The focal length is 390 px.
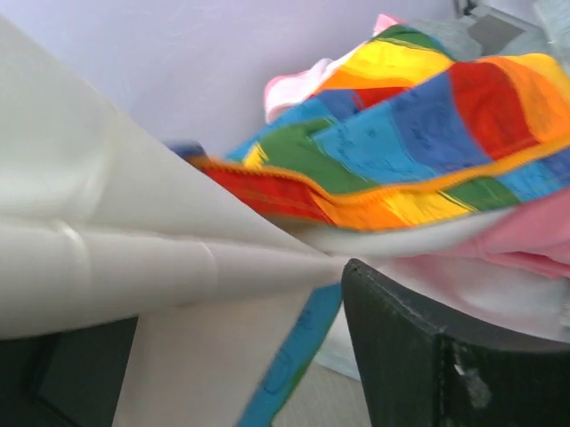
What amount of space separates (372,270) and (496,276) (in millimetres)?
350

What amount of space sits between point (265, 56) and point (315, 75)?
0.155 m

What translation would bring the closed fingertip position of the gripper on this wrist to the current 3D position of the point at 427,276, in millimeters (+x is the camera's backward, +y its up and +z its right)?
(-290, -49, 173)

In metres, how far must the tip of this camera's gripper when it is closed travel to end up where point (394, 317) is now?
0.068

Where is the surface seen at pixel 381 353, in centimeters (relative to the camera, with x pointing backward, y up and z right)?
(-10.6, -3.8, 2.6)

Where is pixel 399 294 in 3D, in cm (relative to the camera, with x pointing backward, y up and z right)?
(-10.5, -2.1, 3.0)

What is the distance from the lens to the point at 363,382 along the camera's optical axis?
0.122m

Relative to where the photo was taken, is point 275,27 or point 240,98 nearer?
point 275,27

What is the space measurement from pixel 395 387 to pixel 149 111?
2.366 feet

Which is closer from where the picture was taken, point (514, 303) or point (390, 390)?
point (390, 390)

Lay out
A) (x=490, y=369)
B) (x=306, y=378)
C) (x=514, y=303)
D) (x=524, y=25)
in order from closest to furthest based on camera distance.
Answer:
1. (x=490, y=369)
2. (x=514, y=303)
3. (x=306, y=378)
4. (x=524, y=25)

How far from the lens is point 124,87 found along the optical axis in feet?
2.196

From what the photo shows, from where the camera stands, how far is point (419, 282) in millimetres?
438

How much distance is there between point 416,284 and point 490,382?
15.63 inches

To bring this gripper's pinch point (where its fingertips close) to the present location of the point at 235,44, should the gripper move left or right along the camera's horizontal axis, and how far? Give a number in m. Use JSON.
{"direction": "left", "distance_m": 0.071}

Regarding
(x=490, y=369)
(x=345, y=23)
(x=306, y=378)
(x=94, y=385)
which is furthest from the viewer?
(x=345, y=23)

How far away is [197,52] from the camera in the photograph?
671 millimetres

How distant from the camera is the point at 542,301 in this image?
1.292 ft

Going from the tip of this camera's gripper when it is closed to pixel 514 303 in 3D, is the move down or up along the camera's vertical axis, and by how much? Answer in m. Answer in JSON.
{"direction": "down", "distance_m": 0.070}

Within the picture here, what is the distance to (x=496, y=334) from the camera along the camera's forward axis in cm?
7.8

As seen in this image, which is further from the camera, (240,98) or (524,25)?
(240,98)

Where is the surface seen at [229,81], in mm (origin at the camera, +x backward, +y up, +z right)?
(-725, 251, -107)

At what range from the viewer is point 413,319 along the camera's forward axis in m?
0.087

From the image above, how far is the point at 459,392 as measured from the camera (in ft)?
0.226

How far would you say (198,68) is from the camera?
2.262 feet

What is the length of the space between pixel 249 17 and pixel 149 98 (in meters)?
0.231

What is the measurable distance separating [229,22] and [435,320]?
682 mm
